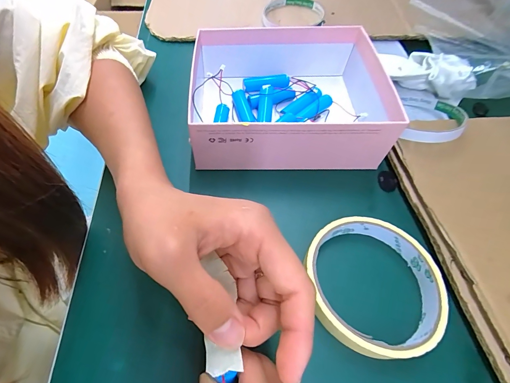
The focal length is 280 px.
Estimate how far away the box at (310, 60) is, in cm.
27.1
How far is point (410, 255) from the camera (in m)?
0.184
